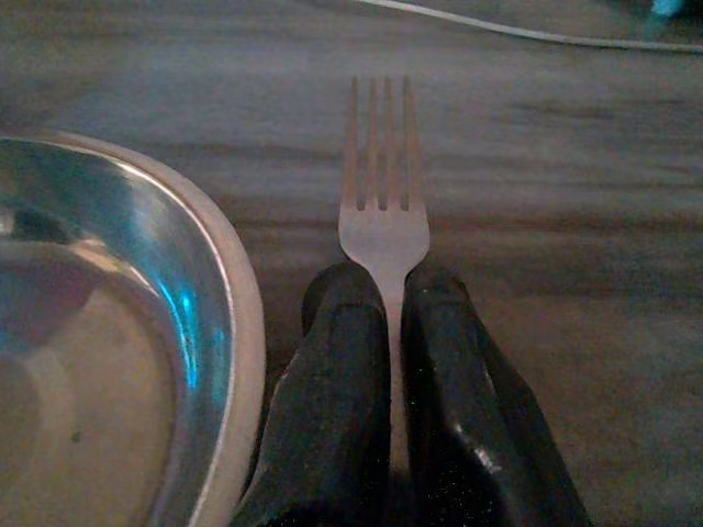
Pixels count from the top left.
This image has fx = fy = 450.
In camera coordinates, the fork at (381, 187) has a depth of 13.4 cm.
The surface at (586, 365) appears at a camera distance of 11.5 cm.
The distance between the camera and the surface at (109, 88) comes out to 20.3 cm.
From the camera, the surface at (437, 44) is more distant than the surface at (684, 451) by 14.7 cm.
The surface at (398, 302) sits 9.5 cm from the camera.
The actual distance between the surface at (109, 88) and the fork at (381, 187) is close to 15.0 cm.
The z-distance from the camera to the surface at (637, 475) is 9.7 cm.
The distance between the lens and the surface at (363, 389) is 6.1 cm.
